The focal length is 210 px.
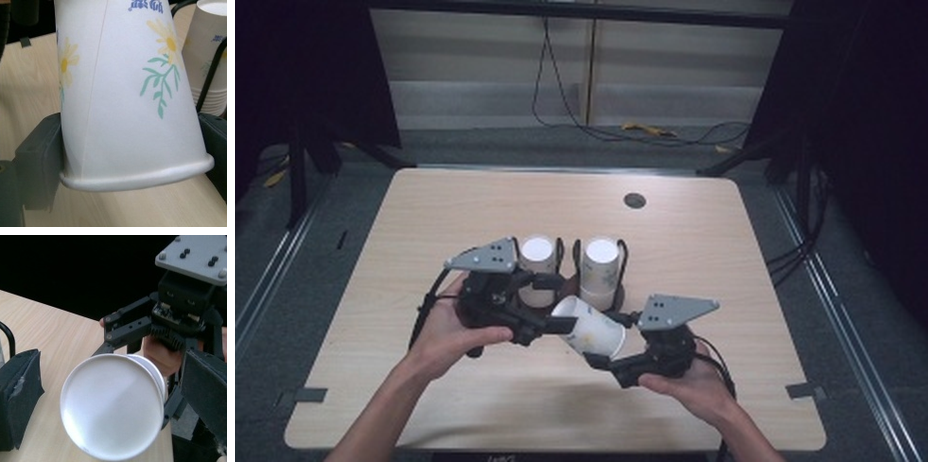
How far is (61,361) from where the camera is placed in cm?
37.6

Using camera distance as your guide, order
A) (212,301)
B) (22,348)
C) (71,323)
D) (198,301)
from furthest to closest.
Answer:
1. (71,323)
2. (22,348)
3. (212,301)
4. (198,301)

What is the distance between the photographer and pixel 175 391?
163 millimetres

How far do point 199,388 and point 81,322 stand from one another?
443 mm

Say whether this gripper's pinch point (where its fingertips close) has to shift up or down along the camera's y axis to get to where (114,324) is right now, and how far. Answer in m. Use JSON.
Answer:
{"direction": "up", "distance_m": 0.032}

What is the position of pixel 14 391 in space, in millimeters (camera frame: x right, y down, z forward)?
(-35, 15, 69)

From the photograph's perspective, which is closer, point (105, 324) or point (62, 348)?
point (105, 324)

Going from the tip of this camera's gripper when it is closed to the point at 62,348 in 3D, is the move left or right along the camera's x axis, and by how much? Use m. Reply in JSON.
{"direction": "left", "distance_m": 0.100}

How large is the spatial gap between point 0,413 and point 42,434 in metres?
0.222

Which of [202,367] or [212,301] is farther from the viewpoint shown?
[212,301]

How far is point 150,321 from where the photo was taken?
204mm

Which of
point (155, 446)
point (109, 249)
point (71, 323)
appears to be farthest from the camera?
point (109, 249)

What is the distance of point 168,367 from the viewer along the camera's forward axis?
0.236m

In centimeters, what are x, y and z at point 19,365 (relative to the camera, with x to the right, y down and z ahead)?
(-3.8, 0.7, 7.9)

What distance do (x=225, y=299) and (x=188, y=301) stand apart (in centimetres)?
3.5

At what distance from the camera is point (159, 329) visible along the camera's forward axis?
207 mm

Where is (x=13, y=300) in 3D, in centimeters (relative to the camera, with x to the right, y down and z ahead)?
(-25.5, -12.2, 49.9)

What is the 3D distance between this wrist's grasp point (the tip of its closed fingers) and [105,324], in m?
0.098

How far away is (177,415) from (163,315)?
0.302ft

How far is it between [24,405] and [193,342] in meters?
0.159

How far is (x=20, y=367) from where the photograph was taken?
0.078m

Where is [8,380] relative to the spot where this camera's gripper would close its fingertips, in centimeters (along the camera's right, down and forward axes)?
(-3.4, 0.4, -4.6)

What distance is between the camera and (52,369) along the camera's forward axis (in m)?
0.352

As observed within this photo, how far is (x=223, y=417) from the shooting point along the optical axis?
76 millimetres

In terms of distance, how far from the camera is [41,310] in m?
0.501

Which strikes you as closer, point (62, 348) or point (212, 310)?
point (212, 310)

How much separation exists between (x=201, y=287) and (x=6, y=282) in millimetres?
1077
